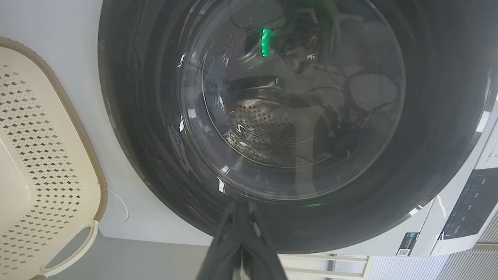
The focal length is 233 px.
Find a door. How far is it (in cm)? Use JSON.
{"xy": [443, 120], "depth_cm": 25.7}
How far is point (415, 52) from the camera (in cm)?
25.2
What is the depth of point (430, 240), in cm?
39.6
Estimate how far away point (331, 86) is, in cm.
30.7
